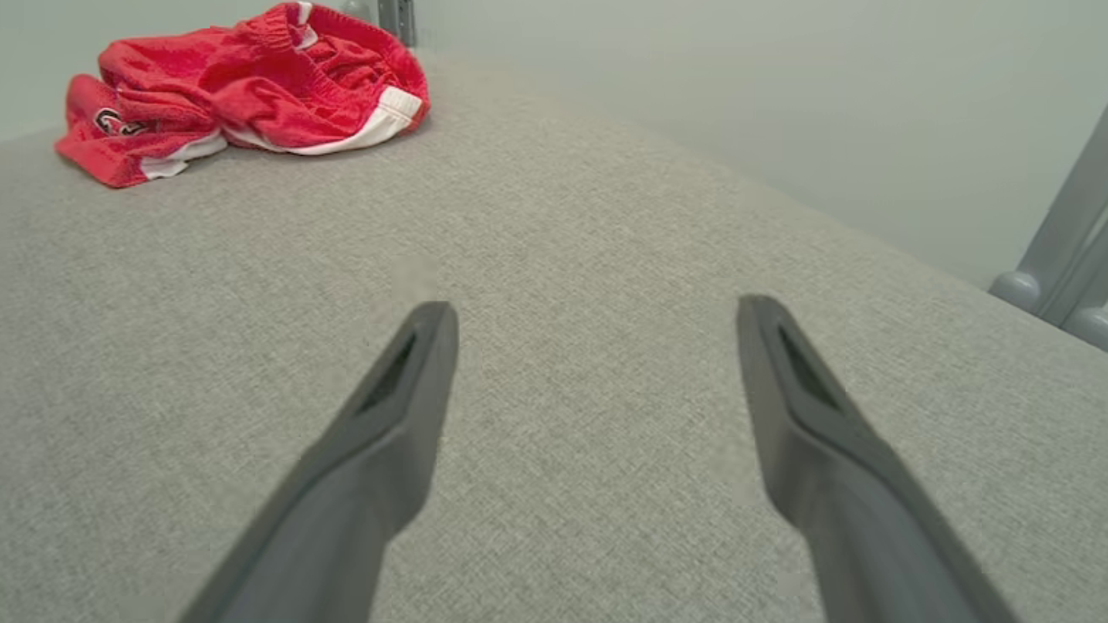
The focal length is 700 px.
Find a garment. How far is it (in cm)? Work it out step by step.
Location: (292, 84)
Opposite edges: (67, 117), (415, 60)
Size in pixels = sqrt((415 - 67)^2 + (117 - 60)^2) = 353 px
Real size: about 22.5 cm
Depth = focal length * real size / size in pixels = 700 * 22.5 / 353 = 44.6 cm
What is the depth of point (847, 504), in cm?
7.5
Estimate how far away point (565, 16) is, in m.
0.916
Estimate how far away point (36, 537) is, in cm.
23.0
